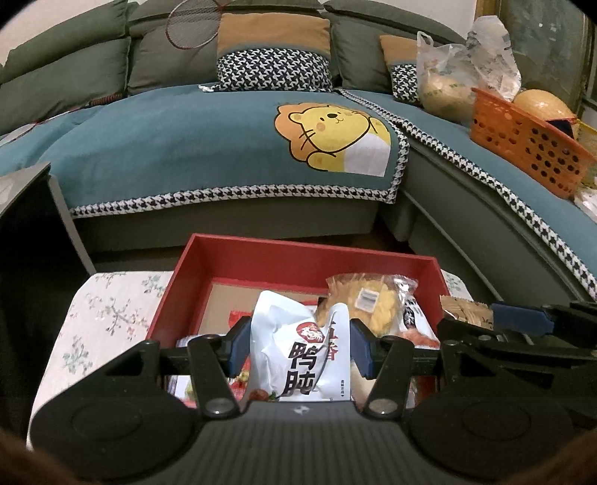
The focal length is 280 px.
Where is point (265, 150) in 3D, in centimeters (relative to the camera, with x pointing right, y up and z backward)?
(-6.0, 18.8, -45.0)

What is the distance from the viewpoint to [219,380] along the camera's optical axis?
0.235 feet

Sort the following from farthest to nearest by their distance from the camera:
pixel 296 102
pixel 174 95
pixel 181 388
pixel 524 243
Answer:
pixel 174 95 > pixel 296 102 > pixel 524 243 > pixel 181 388

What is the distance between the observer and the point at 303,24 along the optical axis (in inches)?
25.98

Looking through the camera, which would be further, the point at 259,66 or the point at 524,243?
the point at 259,66

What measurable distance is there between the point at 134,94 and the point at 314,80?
0.66 meters

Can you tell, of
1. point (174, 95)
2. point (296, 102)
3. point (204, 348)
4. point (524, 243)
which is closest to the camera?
point (204, 348)

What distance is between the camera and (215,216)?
51.5cm

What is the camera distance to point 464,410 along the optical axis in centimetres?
5.1

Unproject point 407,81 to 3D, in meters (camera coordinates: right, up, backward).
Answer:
(0.325, 0.545, -0.677)

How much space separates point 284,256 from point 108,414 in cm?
26.7

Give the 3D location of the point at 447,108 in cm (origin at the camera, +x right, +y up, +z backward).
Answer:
(38.8, 39.9, -58.0)

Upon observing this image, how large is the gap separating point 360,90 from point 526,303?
854 millimetres

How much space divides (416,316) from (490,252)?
230 millimetres

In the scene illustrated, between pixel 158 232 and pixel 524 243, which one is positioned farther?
pixel 158 232

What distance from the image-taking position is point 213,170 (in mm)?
448

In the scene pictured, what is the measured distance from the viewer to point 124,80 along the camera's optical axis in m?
0.74

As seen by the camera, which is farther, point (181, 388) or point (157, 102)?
point (157, 102)

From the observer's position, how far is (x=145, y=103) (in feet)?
1.74

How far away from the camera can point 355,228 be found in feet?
2.13

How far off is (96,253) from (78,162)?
241 millimetres

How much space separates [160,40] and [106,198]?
766 mm

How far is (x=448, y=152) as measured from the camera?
0.44m
